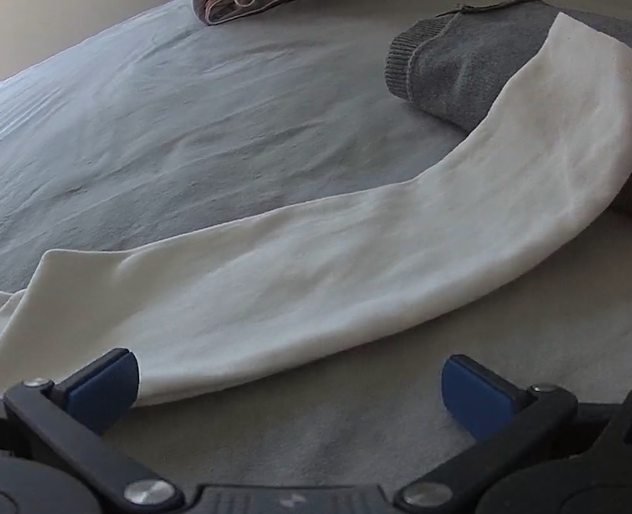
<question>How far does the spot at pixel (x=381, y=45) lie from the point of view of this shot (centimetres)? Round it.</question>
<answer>39 cm</answer>
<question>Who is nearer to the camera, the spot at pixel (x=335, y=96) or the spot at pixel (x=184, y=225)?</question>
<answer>the spot at pixel (x=184, y=225)</answer>
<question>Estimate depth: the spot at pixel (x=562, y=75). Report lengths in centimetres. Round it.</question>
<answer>19 cm</answer>
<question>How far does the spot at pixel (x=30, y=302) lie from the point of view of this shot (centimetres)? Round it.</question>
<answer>21 cm</answer>
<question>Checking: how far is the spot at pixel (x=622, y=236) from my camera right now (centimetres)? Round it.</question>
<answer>18 cm</answer>
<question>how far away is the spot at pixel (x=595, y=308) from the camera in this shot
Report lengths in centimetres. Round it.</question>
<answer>15 cm</answer>
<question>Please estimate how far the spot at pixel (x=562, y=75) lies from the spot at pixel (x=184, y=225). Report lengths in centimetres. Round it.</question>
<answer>21 cm</answer>
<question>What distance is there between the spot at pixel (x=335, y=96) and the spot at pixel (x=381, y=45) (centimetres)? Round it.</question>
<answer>10 cm</answer>
